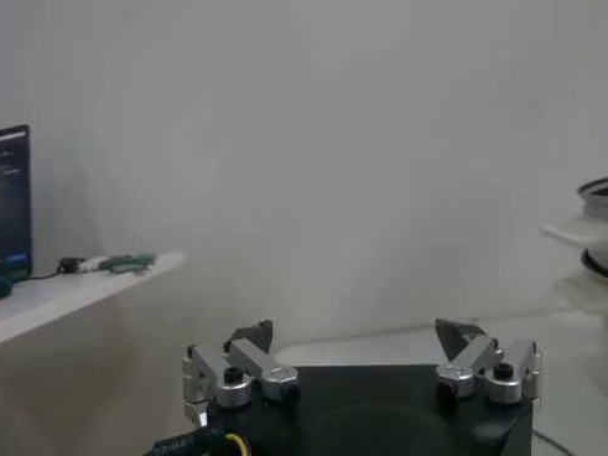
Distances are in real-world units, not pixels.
The Euclidean distance from point column 20, row 154 to point column 567, row 317 measures 911 millimetres.
In camera coordinates, point column 55, row 58 has a depth of 767 millimetres.
Between point column 68, row 279 and point column 316, row 61, the distance is 483 millimetres.
From the lens, point column 20, row 154 is about 697 millimetres away.
